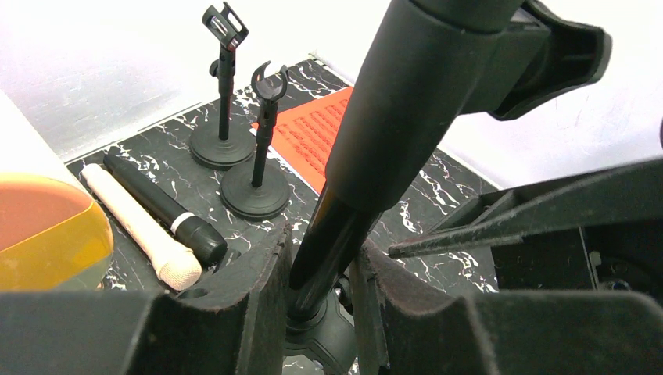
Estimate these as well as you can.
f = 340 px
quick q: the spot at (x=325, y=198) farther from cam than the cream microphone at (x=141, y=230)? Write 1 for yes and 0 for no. 0
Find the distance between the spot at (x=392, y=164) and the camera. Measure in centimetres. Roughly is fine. Roughly 8 cm.
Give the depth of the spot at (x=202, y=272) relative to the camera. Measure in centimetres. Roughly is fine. The camera is 45 cm from the spot at (x=202, y=272).
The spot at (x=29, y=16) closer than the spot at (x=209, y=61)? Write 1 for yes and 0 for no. 1
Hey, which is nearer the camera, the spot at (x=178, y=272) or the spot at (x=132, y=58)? Closer: the spot at (x=178, y=272)
